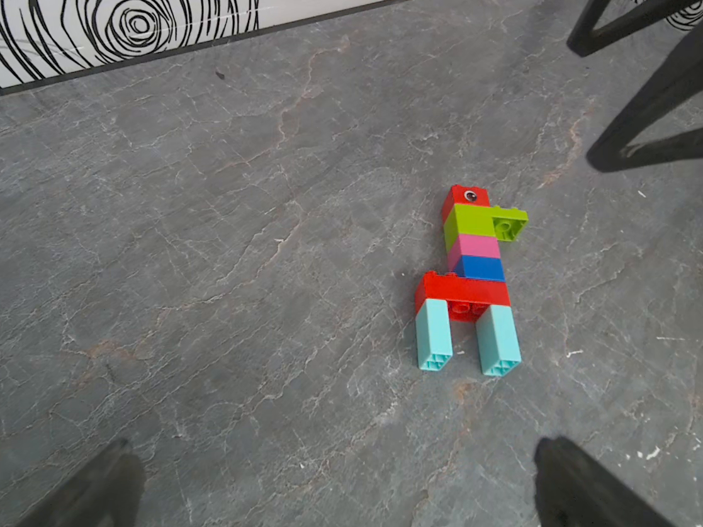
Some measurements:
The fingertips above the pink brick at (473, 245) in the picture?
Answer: no
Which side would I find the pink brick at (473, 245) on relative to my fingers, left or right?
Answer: right
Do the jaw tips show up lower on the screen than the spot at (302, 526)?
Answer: no
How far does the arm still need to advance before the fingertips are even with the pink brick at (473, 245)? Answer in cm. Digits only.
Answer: 22.8
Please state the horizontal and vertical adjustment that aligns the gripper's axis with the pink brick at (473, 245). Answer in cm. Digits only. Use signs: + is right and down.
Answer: (10.9, 8.4)
